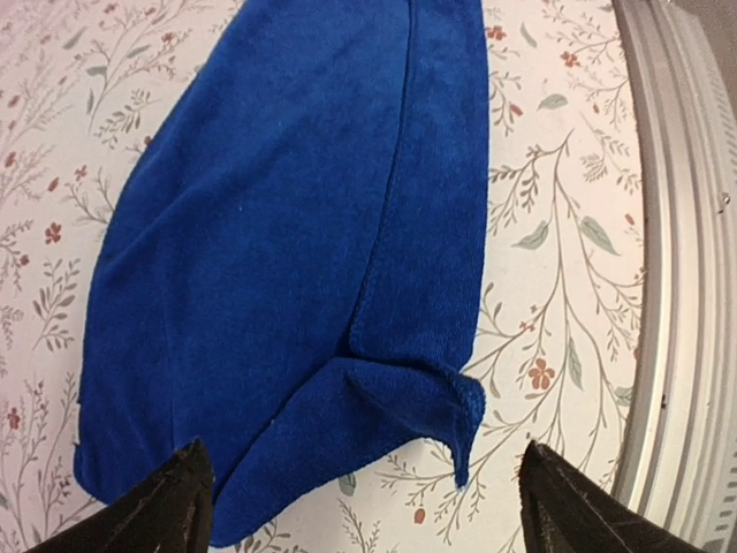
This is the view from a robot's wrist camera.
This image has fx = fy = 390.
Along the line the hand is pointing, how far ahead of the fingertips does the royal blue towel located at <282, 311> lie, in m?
Roughly 0.104 metres.
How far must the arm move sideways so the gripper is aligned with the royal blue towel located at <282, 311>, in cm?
4.2 centimetres left, roughly.
